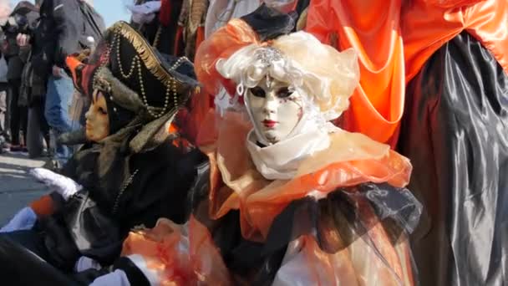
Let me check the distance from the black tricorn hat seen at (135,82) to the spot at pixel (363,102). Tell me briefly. Close to 2.6 ft.
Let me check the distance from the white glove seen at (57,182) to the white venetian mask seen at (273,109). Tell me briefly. Close to 3.2 ft.
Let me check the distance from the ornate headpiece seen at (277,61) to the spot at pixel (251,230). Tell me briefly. Close to 1.6 ft.
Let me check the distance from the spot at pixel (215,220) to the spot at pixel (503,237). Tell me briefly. Close to 3.0 ft.
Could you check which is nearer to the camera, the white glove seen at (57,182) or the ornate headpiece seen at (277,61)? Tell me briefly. Closer: the ornate headpiece
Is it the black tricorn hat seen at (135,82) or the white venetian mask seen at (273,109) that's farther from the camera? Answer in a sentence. The black tricorn hat is the farther one.
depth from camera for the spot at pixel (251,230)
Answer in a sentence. It's 9.9 ft away.
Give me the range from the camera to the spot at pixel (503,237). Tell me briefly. Close to 10.6 ft.
